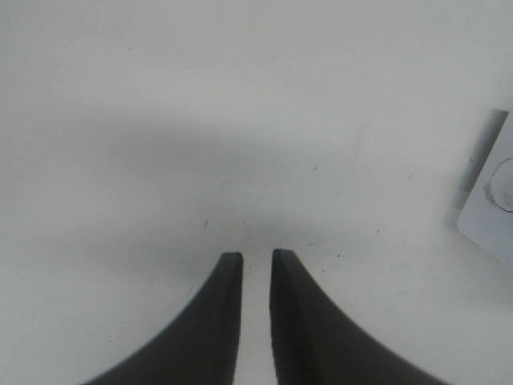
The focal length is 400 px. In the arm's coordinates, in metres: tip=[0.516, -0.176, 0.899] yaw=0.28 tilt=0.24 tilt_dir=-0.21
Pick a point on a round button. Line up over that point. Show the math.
Round button: at (501, 186)
Spot straight below the gripper: (204, 124)
Error right in the picture ~ 0.187 m
Error up in the picture ~ -0.040 m
Picture right, in the arm's axes = (cos(yaw), sin(yaw)) = (cos(0.28), sin(0.28)) = (0.961, 0.276)
Picture up, in the arm's axes = (-sin(yaw), cos(yaw)) = (-0.276, 0.961)
Move = error right * picture right + error up * picture up = 0.187 * (0.961, 0.276) + (-0.040) * (-0.276, 0.961) = (0.191, 0.013) m
Goal = tip + move = (0.516, -0.176) + (0.191, 0.013) = (0.707, -0.163) m
Distance to move = sqrt(0.191**2 + 0.013**2) = 0.191 m
Already lined up (within 0.02 m)? 0.191 >= 0.02, so no
